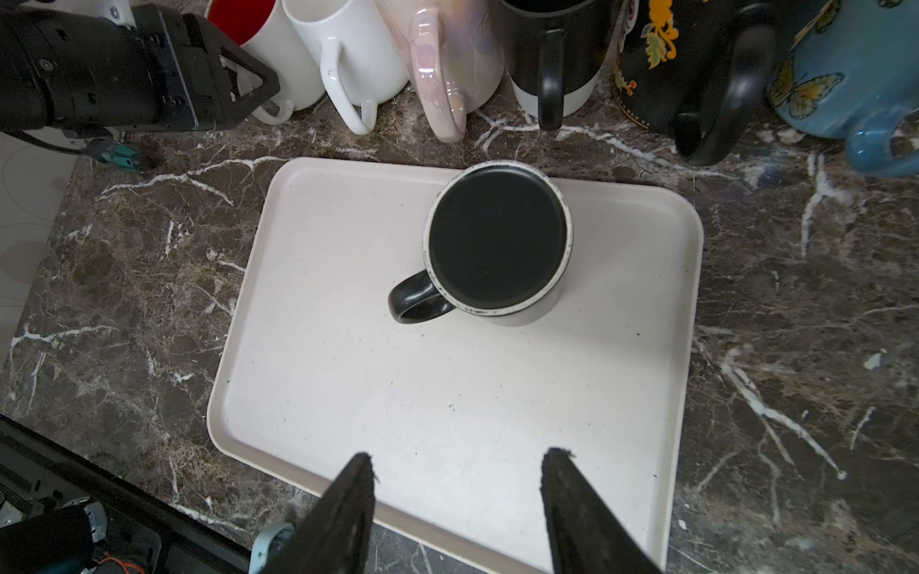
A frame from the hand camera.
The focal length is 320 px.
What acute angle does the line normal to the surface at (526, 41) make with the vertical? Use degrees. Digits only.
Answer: 87
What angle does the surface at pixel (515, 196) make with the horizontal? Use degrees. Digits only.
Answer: 4
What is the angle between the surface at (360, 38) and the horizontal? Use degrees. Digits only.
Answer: 82
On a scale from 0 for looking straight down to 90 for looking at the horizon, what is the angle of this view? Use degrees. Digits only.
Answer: 18
